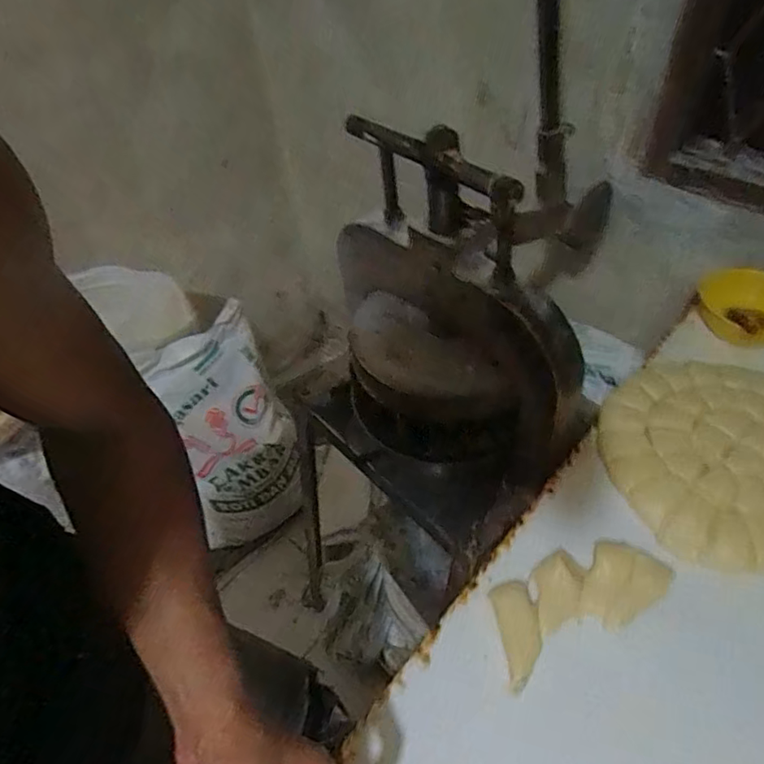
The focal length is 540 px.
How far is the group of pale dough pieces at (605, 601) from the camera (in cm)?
60.2
